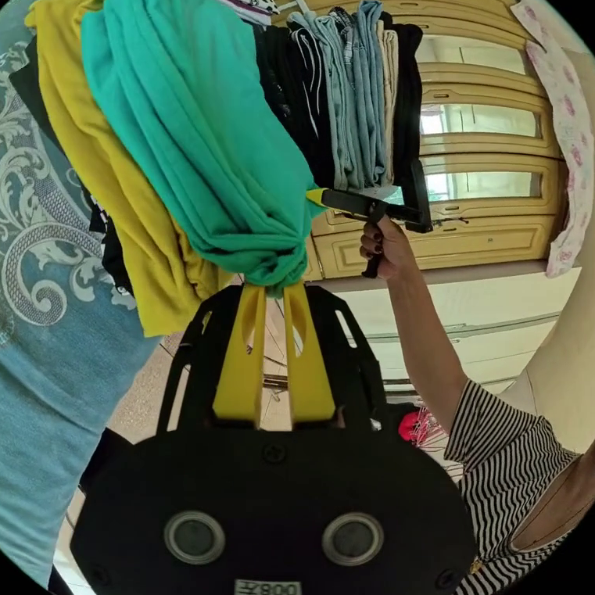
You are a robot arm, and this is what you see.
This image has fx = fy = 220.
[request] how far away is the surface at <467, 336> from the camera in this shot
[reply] 1.59 m, roughly.
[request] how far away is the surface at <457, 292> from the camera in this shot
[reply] 1.40 m, roughly.
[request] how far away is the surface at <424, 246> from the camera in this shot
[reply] 1.31 m, roughly.
